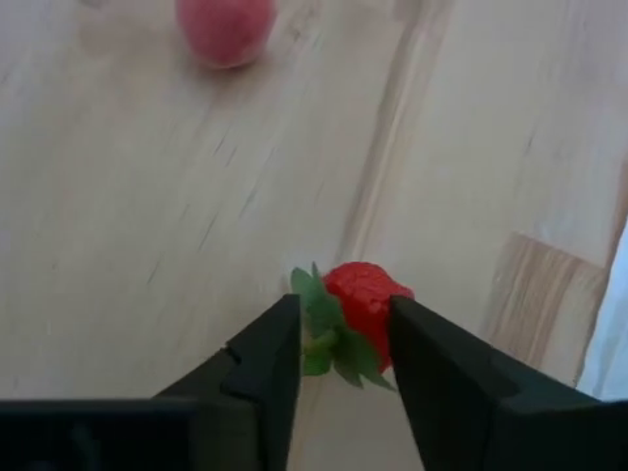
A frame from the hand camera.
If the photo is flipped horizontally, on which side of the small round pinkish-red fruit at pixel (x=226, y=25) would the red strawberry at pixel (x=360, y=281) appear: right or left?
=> left
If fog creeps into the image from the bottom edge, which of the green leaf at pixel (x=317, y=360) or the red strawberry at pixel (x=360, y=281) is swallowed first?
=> the green leaf
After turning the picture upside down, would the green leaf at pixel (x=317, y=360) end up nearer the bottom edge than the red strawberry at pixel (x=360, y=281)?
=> no
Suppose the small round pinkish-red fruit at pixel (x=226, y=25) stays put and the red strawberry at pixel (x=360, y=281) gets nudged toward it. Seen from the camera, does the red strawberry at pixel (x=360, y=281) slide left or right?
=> left
